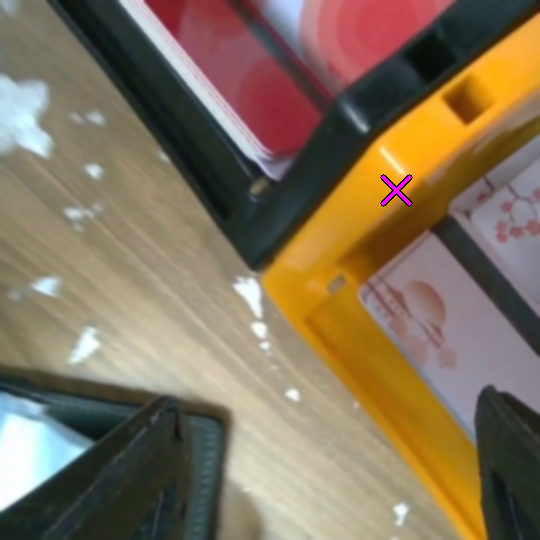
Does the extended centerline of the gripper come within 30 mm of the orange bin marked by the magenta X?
No
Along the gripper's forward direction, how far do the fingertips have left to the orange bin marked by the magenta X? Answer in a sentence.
Moving straight along its axis, the tool tip reaches the level of the orange bin marked by the magenta X after 10 mm.
